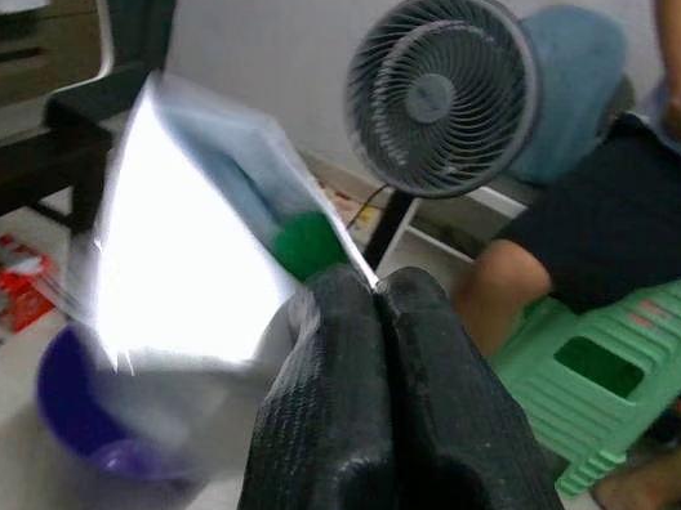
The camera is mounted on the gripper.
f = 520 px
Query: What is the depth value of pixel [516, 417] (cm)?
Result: 6.4 centimeters.
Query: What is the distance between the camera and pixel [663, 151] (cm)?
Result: 86.1 centimeters.
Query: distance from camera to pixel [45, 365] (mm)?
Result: 666 millimeters.
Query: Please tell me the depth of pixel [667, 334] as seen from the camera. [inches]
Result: 36.4 inches.
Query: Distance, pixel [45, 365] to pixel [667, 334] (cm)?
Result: 99.2 centimeters.
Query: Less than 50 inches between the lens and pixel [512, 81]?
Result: Yes.
